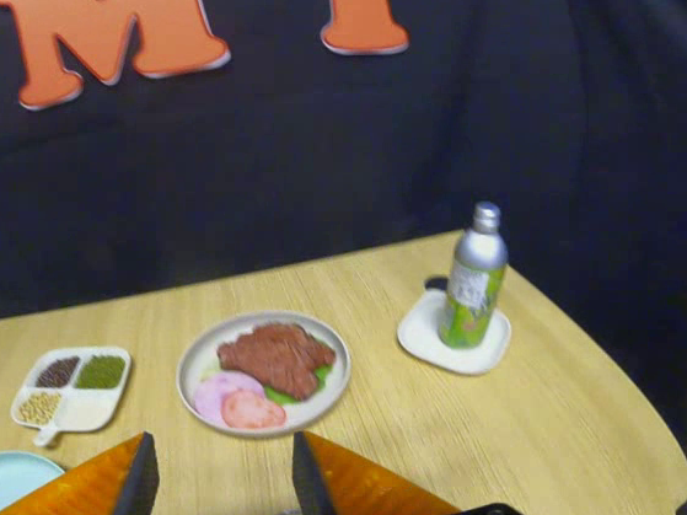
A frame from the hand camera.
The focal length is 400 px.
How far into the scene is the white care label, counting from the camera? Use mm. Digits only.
not in view
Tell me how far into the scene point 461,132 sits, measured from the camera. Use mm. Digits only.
671
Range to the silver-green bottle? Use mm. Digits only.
450
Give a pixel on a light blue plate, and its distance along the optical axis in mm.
7,478, 262 millimeters
